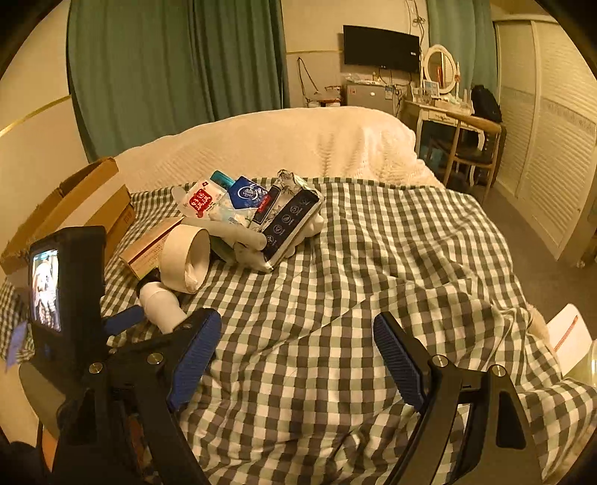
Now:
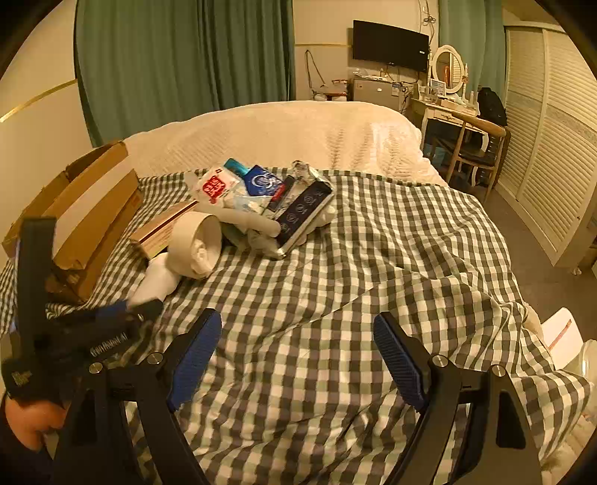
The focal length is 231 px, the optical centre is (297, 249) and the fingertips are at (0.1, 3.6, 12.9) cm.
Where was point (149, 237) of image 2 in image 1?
[141, 254]
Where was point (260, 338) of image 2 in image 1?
[246, 356]
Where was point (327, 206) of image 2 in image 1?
[315, 215]
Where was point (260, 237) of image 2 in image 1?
[247, 251]
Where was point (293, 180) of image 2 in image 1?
[278, 190]
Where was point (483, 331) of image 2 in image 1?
[484, 344]
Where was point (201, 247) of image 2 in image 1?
[189, 262]
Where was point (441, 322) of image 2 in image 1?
[438, 335]
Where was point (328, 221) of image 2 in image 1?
[317, 231]
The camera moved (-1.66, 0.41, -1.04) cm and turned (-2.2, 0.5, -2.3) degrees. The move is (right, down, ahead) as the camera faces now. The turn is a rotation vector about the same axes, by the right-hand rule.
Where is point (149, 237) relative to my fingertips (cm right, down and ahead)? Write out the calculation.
In image 1: (141, 254)
Lens distortion: too large to triangulate
Depth ≈ 24.8 cm
Right of the camera ≈ -18.7 cm
Down from the camera ≈ -1.5 cm
From the fingertips = (right, down, depth) - fingertips = (-18.7, -1.5, 24.8) - (0.1, 3.6, 12.9) = (-18.8, -5.1, 11.9) cm
Would closing now pinch that exact spot? no
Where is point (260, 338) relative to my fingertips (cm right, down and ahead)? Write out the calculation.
In image 1: (246, 356)
Lens distortion: too large to triangulate
Depth ≈ 19.8 cm
Right of the camera ≈ -3.4 cm
Down from the camera ≈ 8.1 cm
From the fingertips = (right, down, depth) - fingertips = (-3.4, 8.1, 19.8) - (0.1, 3.6, 12.9) = (-3.5, 4.5, 6.9) cm
Would closing now pinch that exact spot? no
